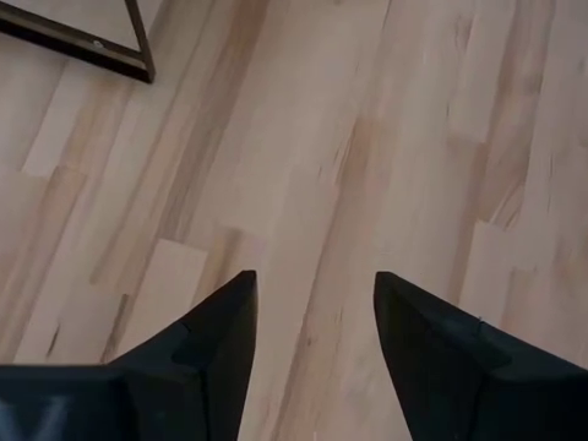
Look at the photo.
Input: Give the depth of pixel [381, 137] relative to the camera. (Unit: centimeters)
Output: From where the picture was taken, pixel [381, 137] is about 37.8cm away.
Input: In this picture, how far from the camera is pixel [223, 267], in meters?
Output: Looking through the camera, pixel [223, 267] is about 0.330m away.
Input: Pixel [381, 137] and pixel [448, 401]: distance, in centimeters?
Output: A straight line from pixel [381, 137] to pixel [448, 401] would be 33.2cm long.
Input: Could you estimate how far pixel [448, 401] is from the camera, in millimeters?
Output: Measured from the camera, pixel [448, 401] is 70mm away.
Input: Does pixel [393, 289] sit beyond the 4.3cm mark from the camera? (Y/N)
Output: Y.
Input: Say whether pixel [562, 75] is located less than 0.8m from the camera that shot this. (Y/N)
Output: Y.
